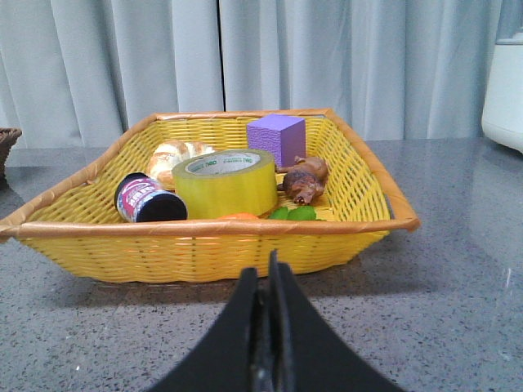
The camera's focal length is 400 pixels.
Q: If a tool sweeps the small can at (145, 200) leftward in the camera image, does the small can at (145, 200) get closer to the purple cube at (277, 137)?
A: No
Q: During a left-to-right gripper sweep in the camera's view, is the bread roll at (173, 156) reached before or after the gripper's present spot?
A: Before
Q: Rotate the picture so its left edge becomes the top. Is the purple cube at (277, 137) now below or above the bread roll at (173, 156)?
A: Below
Q: Approaching the small can at (145, 200) to sweep it over to the tape at (227, 184): come at it from the right or left, in camera terms?
A: Left
